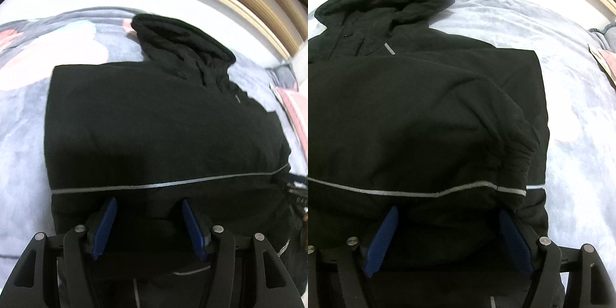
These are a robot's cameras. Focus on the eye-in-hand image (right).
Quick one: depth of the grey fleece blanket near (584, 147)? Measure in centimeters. 18.4 cm
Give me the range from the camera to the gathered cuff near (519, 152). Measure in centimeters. 11.1 cm
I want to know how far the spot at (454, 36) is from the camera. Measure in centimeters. 17.7 cm
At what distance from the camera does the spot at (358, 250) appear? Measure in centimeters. 5.7 cm
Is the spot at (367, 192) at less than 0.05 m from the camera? No
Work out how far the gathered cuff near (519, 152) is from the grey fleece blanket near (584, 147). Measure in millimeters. 149 mm
